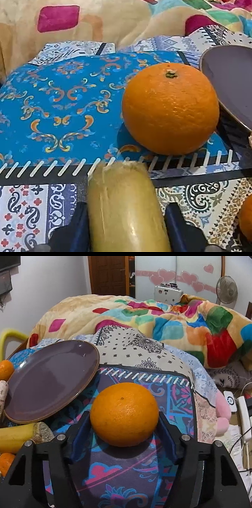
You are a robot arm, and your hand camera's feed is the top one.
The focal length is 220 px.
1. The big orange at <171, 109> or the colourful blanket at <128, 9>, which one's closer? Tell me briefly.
The big orange sits closer.
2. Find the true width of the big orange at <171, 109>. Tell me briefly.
My estimate is 6.2 cm.
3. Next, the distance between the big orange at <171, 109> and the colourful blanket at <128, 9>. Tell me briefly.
Close to 40.4 cm.
